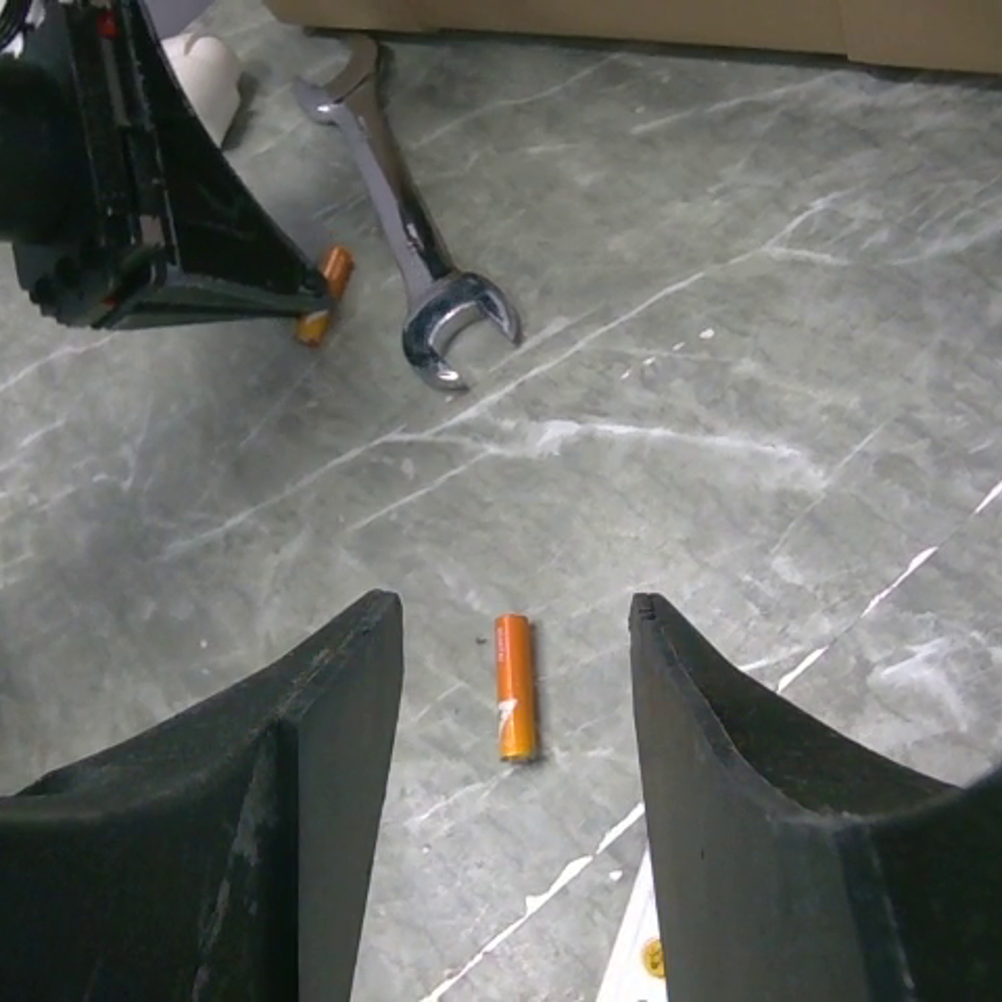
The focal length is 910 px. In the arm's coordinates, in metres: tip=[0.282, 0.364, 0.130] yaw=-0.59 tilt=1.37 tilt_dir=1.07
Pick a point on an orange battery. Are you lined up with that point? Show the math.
Orange battery: at (514, 656)
Going straight down, the gripper lands at: (697, 752)
Offset right in the image ~ -0.051 m
Offset up in the image ~ 0.031 m
Image right, in the arm's axes = (cos(yaw), sin(yaw)) = (cos(-0.59), sin(-0.59)) = (0.831, -0.556)
Image up, in the arm's axes = (-sin(yaw), cos(yaw)) = (0.556, 0.831)
Move = offset right * image right + offset up * image up = -0.051 * (0.831, -0.556) + 0.031 * (0.556, 0.831) = (-0.025, 0.054) m
Target = tip + move = (0.282, 0.364) + (-0.025, 0.054) = (0.257, 0.418) m
Distance to move = sqrt((-0.025)**2 + 0.054**2) = 0.060 m
Lined up (within 0.02 m)? 0.060 >= 0.02, so no
